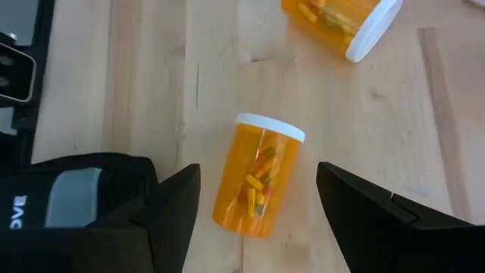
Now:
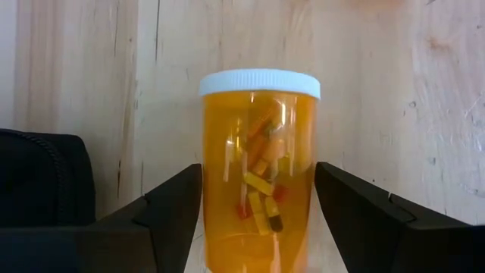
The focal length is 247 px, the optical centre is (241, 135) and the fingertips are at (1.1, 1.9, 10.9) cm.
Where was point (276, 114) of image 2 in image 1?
[274, 145]
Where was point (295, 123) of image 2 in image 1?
[284, 152]
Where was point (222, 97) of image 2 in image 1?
[247, 126]
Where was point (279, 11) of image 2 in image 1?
[275, 77]
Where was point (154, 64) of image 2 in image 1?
[195, 110]
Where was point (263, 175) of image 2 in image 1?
[260, 178]
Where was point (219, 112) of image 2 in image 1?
[244, 134]
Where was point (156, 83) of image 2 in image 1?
[196, 122]
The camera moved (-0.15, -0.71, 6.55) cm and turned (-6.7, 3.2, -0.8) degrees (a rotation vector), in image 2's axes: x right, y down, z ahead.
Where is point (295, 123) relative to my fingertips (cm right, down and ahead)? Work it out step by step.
Same point in image 1: (284, 152)
Lens distortion: small
Without the rotation = (284, 152) rotated by (6.7, -3.2, 0.8) degrees = (270, 124)
Disparity in x = 270 - 295 = -25 px
Pixels from centre = 270 - 241 = 29 px
Depth = (focal length * move right - pixels from centre * move ahead) / disparity = (247 * (-0.15) - 29 * 6.55) / (-25) = (-37.05 - 189.95) / (-25) = -227 / (-25) = 9.1 cm
Right of the camera = (x - centre x) * depth / focal length = (295 - 241) * 9.1 / 247 = 2.0 cm
Down from the camera = (y - centre y) * depth / focal length = (123 - 135) * 9.1 / 247 = -0.4 cm
Offset = (right, down, depth) - fingertips = (2.0, -0.4, 9.1) - (1.1, 1.9, 10.9) = (0.9, -2.3, -1.8) cm
Between the fingers? no
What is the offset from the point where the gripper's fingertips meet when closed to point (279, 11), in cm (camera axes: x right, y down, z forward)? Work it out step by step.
Same point in image 1: (275, 77)
Lens distortion: small
Without the rotation = (275, 77) rotated by (6.7, -3.2, 0.8) degrees = (263, 46)
Disparity in y = 46 - 11 = 35 px
Pixels from centre = 46 - 135 = -89 px
Depth = (focal length * move down - pixels from centre * move ahead) / disparity = (247 * (-0.71) - (-89) * 6.55) / 35 = (-175.37 - (-582.95)) / 35 = 407.58 / 35 = 11.6 cm
Right of the camera = (x - centre x) * depth / focal length = (279 - 241) * 11.6 / 247 = 1.8 cm
Down from the camera = (y - centre y) * depth / focal length = (11 - 135) * 11.6 / 247 = -5.8 cm
Offset = (right, down, depth) - fingertips = (1.8, -5.8, 11.6) - (1.1, 1.9, 10.9) = (0.7, -7.7, 0.7) cm
Between the fingers? no
